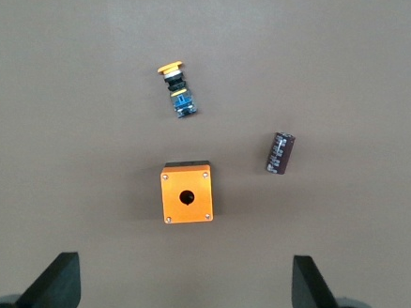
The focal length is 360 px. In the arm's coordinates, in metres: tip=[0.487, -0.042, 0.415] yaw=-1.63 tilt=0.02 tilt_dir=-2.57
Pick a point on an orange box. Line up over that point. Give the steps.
Orange box: pixel (188, 194)
Where the gripper would land: (201, 135)
Gap right in the picture: about -0.020 m
Gap up in the picture: about -0.082 m
Picture right, in the arm's axes = (cos(yaw), sin(yaw)) = (cos(-1.63), sin(-1.63)) = (-0.059, -0.998)
Picture up, in the arm's axes = (-sin(yaw), cos(yaw)) = (0.998, -0.059)
Move = gap right * picture right + gap up * picture up = -0.020 * (-0.059, -0.998) + (-0.082) * (0.998, -0.059) = (-0.081, 0.025) m
Goal = tip + move = (0.487, -0.042) + (-0.081, 0.025) = (0.406, -0.017) m
Length of the move = sqrt((-0.081)^2 + 0.025^2) = 0.085 m
Lined up to begin with (within 0.02 m)? 0.085 >= 0.02, so no
